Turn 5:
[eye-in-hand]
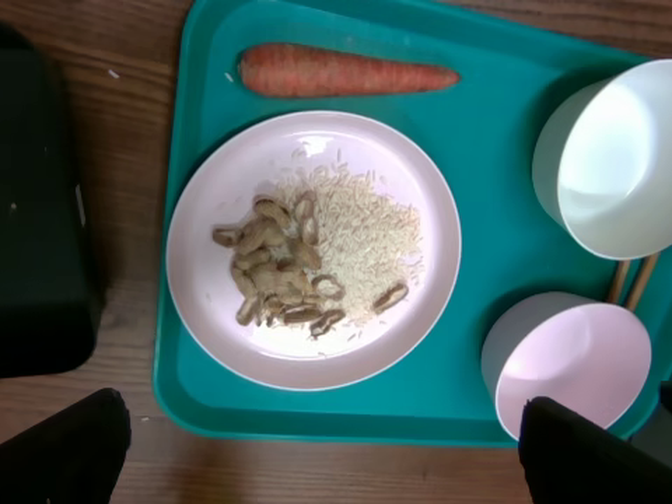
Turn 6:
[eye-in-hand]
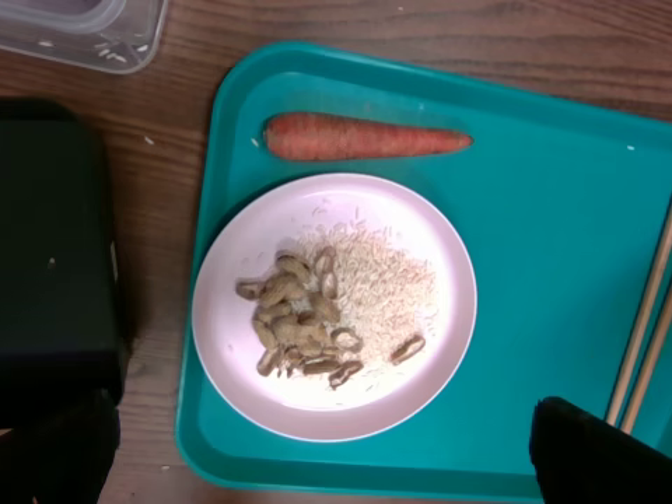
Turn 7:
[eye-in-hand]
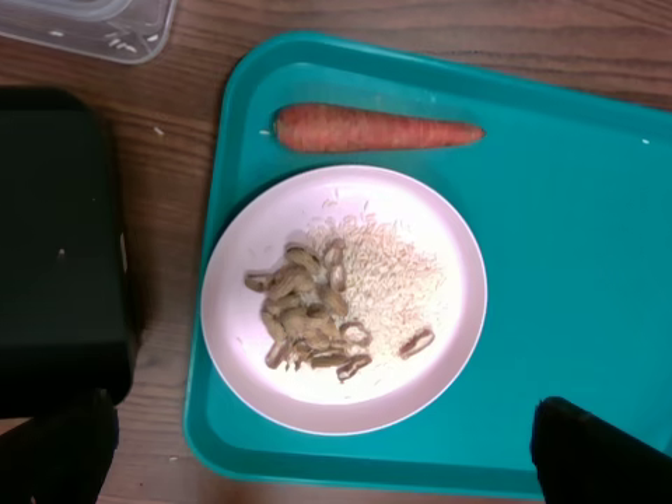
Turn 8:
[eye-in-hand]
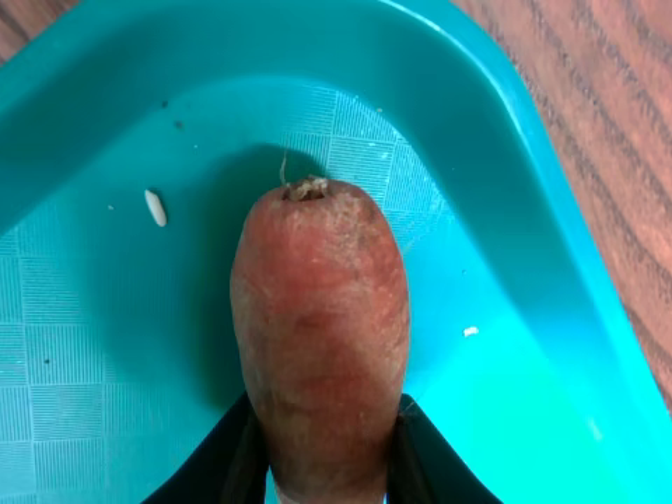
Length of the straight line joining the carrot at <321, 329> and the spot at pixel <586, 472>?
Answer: Approximately 0.127 m
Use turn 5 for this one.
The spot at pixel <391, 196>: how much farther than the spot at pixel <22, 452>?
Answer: Approximately 0.231 m
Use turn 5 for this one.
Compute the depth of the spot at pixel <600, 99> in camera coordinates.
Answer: Approximately 0.296 m
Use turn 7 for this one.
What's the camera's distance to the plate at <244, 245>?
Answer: Approximately 0.283 m
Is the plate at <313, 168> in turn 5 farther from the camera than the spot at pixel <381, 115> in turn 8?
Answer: Yes
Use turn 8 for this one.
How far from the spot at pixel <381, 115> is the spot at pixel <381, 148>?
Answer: Approximately 0.006 m
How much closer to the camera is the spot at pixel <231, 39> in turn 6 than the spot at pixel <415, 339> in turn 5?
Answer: 0.055 m
